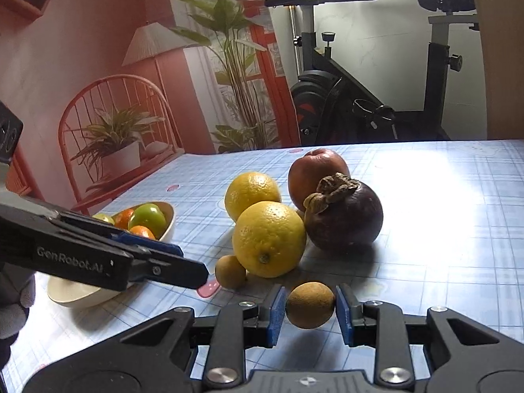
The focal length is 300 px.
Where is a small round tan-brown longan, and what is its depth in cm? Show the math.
Pixel: (310, 304)
Opposite edges: (310, 281), (310, 329)
Apparent span = 329 − 281 = 48 px
Real span ≈ 2.2 cm
Depth = focal length × real span ÷ apparent span = 300 × 2.2 ÷ 48 = 13.8 cm
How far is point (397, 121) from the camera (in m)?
0.91
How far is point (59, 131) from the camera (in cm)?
64.0
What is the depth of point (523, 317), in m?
0.13
